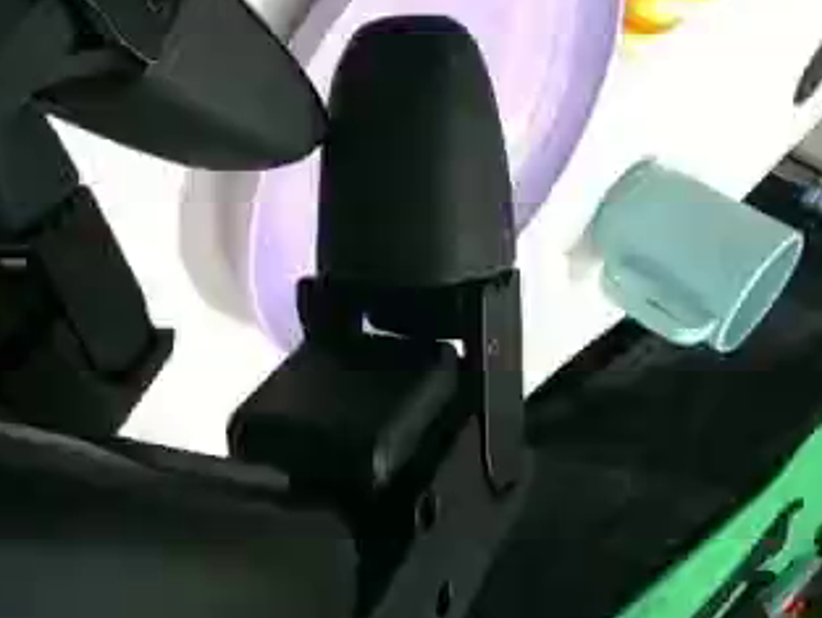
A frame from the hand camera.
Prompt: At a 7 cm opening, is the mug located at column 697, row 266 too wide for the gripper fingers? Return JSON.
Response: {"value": true}

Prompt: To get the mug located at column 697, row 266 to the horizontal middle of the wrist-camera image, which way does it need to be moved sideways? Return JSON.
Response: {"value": "left"}

